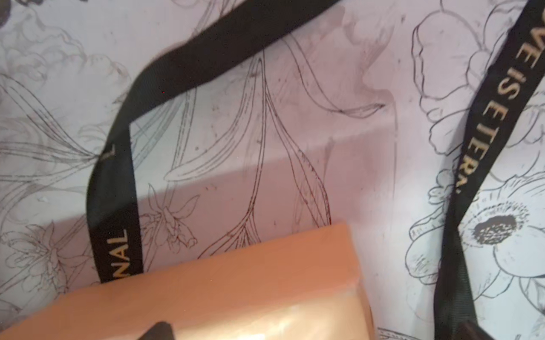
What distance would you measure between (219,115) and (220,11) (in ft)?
0.155

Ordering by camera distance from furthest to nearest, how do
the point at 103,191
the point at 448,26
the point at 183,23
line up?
the point at 103,191 → the point at 183,23 → the point at 448,26

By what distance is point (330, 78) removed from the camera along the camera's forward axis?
0.143 m

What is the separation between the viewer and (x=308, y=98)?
0.482ft

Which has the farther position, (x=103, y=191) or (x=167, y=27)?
(x=103, y=191)

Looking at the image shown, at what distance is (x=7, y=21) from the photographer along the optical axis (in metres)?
0.168

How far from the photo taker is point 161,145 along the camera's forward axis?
0.166 metres

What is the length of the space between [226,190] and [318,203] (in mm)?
51

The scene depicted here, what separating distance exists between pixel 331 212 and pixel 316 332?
0.066 meters

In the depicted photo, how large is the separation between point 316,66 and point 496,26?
88 millimetres

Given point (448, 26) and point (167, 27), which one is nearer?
point (448, 26)

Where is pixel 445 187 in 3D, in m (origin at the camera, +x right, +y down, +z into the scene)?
(0.093, 0.008, 0.141)

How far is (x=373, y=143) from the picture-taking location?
144 mm

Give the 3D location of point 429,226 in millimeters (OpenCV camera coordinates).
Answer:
(86, 29, 146)

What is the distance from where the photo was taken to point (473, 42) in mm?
128

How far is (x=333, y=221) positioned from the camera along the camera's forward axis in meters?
0.155

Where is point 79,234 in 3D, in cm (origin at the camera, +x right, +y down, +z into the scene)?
(-10.9, 3.5, 18.2)

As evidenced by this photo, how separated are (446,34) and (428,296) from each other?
0.131 meters

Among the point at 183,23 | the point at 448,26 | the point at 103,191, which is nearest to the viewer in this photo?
the point at 448,26

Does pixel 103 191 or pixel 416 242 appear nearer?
pixel 416 242

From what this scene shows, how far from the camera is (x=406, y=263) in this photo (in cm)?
15.1

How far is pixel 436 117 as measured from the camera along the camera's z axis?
137 millimetres

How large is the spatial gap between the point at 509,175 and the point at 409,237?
0.060 meters
